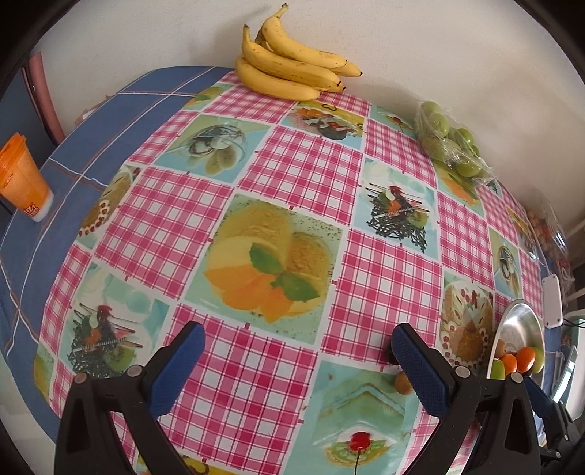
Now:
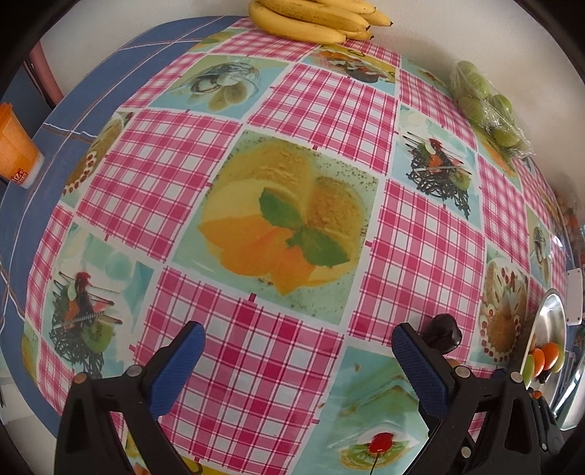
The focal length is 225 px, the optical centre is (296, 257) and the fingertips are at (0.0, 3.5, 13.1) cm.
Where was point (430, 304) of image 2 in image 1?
[389, 325]
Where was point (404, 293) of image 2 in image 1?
[366, 318]
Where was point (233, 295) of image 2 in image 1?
[232, 324]
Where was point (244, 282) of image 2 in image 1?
[241, 314]
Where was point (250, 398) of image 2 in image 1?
[248, 403]
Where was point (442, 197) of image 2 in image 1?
[399, 237]
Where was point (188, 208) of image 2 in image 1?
[195, 258]
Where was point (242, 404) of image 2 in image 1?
[242, 408]
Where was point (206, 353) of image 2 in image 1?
[212, 368]
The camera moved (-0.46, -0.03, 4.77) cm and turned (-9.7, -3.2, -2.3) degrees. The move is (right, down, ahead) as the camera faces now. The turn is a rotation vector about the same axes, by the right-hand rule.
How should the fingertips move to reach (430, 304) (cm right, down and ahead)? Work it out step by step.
Match in image 1: (389, 325)
Lens distortion: too large to triangulate
Depth ≈ 14.2 cm
Right of the camera ≈ 9.8 cm
Down from the camera ≈ 3.5 cm
Offset = (right, down, depth) - fingertips = (9.8, 3.5, 14.2) - (0.0, 3.5, 13.1) = (9.8, 0.0, 1.1) cm
Is that point where the fingertips would close? no
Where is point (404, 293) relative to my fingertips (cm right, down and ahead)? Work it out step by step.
Match in image 1: (366, 318)
Lens distortion: too large to triangulate
Depth ≈ 14.1 cm
Right of the camera ≈ 7.4 cm
Down from the camera ≈ 2.5 cm
Offset = (right, down, depth) - fingertips = (7.4, 2.5, 14.1) - (0.0, 3.5, 13.1) = (7.4, -1.0, 1.0) cm
Is that point where the fingertips would close? no
